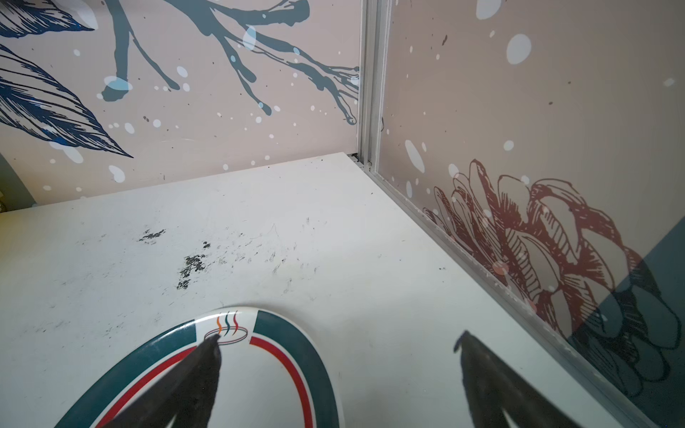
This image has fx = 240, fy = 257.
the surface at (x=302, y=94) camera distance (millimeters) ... 451
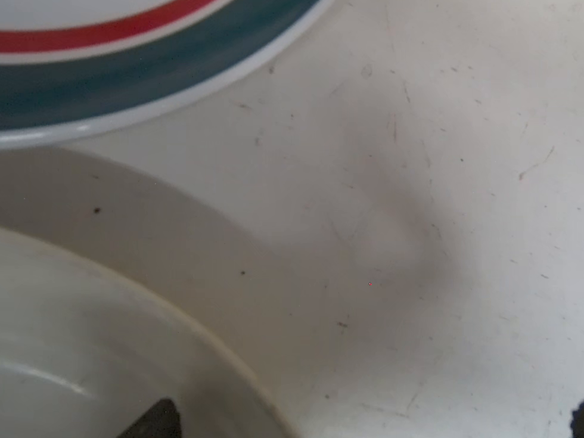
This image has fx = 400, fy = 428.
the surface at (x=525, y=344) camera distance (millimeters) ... 128
